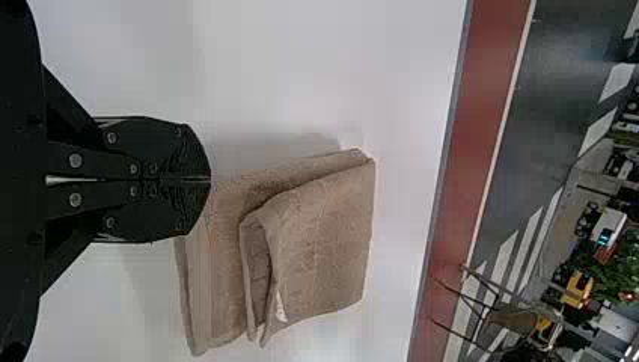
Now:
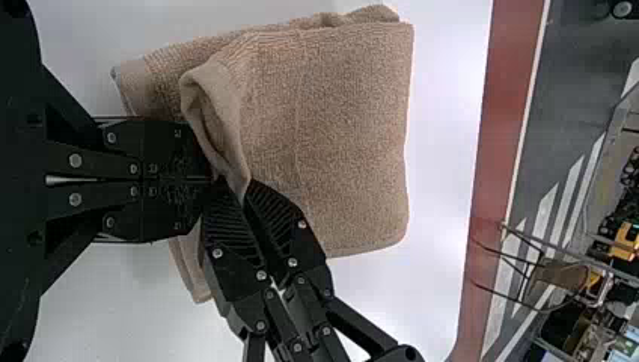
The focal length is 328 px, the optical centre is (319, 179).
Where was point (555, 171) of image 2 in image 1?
[516, 217]
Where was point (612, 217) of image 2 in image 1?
[566, 266]
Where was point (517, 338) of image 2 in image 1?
out of view
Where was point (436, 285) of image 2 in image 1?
[387, 335]
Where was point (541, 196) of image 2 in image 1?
[502, 242]
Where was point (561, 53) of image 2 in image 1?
[526, 115]
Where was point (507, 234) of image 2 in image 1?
[467, 276]
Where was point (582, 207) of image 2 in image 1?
[539, 254]
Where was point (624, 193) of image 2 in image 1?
[578, 244]
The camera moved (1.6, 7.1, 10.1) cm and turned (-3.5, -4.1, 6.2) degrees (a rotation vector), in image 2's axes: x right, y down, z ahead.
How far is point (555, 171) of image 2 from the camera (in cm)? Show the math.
Match in image 1: (516, 217)
Lens distortion: small
Corrected for the turn = (516, 217) rotated by (3.5, 4.1, -6.2) degrees = (551, 174)
Disparity in x = 551 - 555 = -4 px, too small to triangulate
Depth by eye ≈ 371.4 cm
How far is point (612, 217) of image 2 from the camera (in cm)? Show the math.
Match in image 1: (566, 266)
Lens distortion: small
Corrected for the turn = (566, 266) rotated by (3.5, 4.1, -6.2) degrees = (609, 220)
Disparity in x = 609 - 612 = -3 px, too small to triangulate
Depth by eye ≈ 684.2 cm
